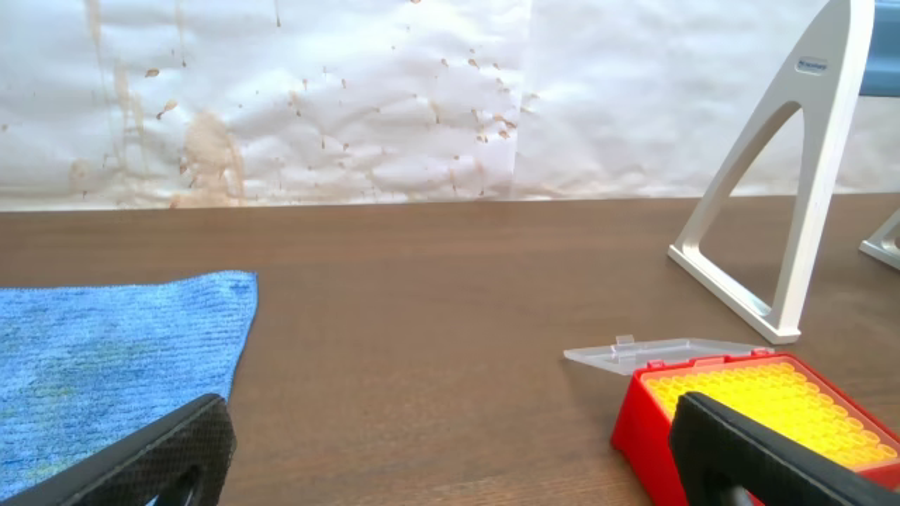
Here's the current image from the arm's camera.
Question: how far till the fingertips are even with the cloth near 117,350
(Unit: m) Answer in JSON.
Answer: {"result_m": 0.183}

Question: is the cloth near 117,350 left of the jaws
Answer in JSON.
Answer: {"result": true}

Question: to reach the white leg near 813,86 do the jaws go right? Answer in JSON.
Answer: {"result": true}

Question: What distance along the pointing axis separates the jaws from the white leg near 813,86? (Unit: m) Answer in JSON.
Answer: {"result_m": 0.333}

